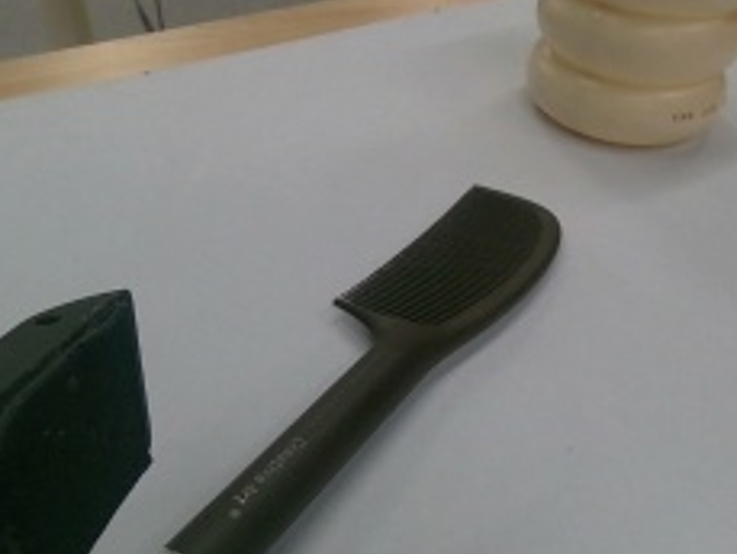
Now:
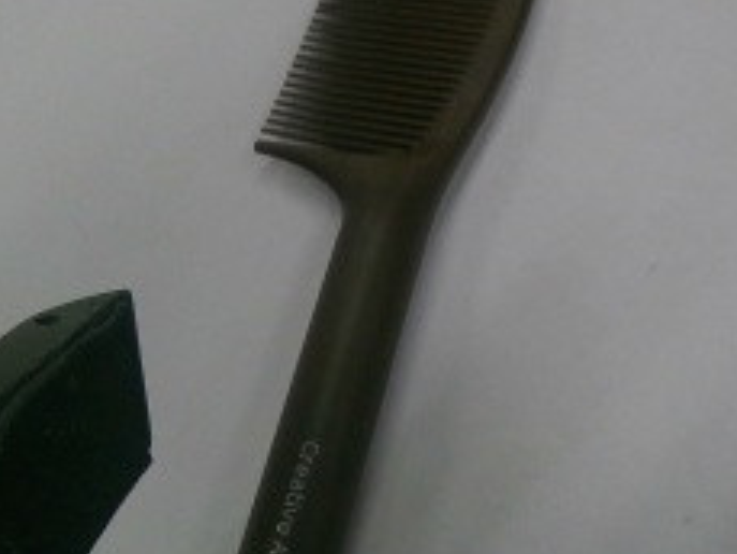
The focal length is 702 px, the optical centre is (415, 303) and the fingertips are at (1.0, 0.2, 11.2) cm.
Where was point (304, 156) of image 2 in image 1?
[360, 312]
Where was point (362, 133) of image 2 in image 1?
[402, 310]
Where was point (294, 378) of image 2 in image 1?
[302, 414]
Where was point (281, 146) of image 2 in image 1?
[349, 305]
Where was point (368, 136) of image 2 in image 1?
[405, 312]
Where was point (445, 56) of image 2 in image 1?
[470, 289]
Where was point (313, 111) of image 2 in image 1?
[377, 293]
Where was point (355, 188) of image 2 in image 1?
[386, 332]
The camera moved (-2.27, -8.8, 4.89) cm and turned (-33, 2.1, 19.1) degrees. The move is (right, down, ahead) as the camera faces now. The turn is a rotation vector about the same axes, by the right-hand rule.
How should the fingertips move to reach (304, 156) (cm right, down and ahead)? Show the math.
Match in image 1: (360, 312)
Lens distortion: small
With the camera's turn undone = (360, 312) rotated by (33, -2.1, -19.1) degrees = (253, -104)
Shift in y = -104 - 156 = -260 px
Pixels from centre = -104 - 303 = -407 px
Depth = (focal length * move down - pixels from centre * move ahead) / shift = (702 * (-8.8) - (-407) * 4.89) / (-260) = (-6177.6 - (-1990.23)) / (-260) = -4187.37 / (-260) = 16.1 cm
Right of the camera = (x - centre x) * depth / focal length = (304 - 415) * 16.1 / 702 = -2.5 cm
Down from the camera = (y - centre y) * depth / focal length = (156 - 303) * 16.1 / 702 = -3.4 cm
Offset = (right, down, depth) - fingertips = (-2.5, -3.4, 16.1) - (1.0, 0.2, 11.2) = (-3.5, -3.6, 4.9) cm
Between the fingers? no
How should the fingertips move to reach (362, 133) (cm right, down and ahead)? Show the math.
Match in image 1: (402, 310)
Lens distortion: small
With the camera's turn undone = (402, 310) rotated by (33, -2.1, -19.1) degrees = (298, -124)
Shift in y = -124 - 133 = -257 px
Pixels from centre = -124 - 303 = -427 px
Depth = (focal length * move down - pixels from centre * move ahead) / shift = (702 * (-8.8) - (-427) * 4.89) / (-257) = (-6177.6 - (-2088.03)) / (-257) = -4089.57 / (-257) = 15.9 cm
Right of the camera = (x - centre x) * depth / focal length = (362 - 415) * 15.9 / 702 = -1.2 cm
Down from the camera = (y - centre y) * depth / focal length = (133 - 303) * 15.9 / 702 = -3.9 cm
Offset = (right, down, depth) - fingertips = (-1.2, -3.9, 15.9) - (1.0, 0.2, 11.2) = (-2.2, -4.1, 4.7) cm
Between the fingers? no
